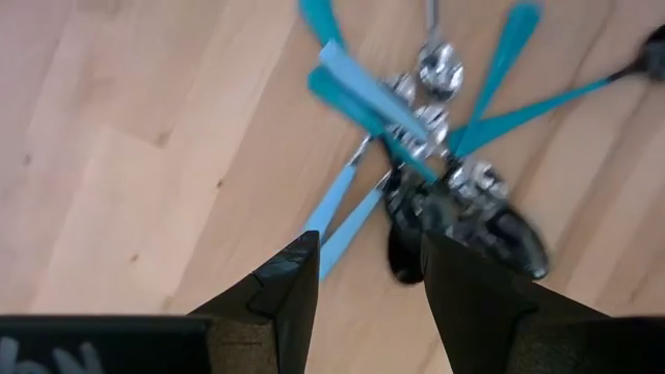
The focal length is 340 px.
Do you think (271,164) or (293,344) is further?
(271,164)

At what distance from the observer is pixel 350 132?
23.4 cm

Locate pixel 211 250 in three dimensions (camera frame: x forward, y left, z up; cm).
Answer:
(24.4, 9.0, -4.4)

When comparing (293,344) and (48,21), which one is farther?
(48,21)

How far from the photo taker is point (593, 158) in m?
0.235

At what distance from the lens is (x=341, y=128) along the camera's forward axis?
0.233 metres

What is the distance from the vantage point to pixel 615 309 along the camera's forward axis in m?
0.247

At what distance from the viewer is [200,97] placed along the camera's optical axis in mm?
232

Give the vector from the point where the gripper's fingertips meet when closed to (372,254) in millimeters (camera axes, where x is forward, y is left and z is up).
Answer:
(133, -17, -27)

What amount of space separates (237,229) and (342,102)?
11.6cm

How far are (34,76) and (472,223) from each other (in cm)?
31.6

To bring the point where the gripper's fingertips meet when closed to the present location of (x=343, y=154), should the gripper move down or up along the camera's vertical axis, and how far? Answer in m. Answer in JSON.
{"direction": "up", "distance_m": 0.044}

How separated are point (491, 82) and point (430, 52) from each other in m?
0.047

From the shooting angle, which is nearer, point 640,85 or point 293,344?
point 293,344

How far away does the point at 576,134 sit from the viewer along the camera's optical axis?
0.233 meters

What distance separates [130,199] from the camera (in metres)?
0.240

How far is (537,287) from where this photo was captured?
68 mm

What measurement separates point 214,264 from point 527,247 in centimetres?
21.3

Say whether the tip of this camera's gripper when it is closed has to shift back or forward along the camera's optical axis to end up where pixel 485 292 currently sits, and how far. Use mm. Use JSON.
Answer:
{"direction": "back", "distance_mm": 43}

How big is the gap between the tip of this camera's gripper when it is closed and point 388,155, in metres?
0.130

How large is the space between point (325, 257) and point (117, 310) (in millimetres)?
162

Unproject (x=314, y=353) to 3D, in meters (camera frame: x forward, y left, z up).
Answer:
(0.252, 0.016, -0.123)

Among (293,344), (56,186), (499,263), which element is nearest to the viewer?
(293,344)

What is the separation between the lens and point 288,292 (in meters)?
0.066

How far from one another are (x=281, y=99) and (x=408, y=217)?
0.385ft

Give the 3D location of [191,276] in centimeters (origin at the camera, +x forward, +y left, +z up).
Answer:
(24.6, 10.5, -6.4)

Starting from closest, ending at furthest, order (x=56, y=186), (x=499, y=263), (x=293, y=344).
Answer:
(x=293, y=344), (x=499, y=263), (x=56, y=186)
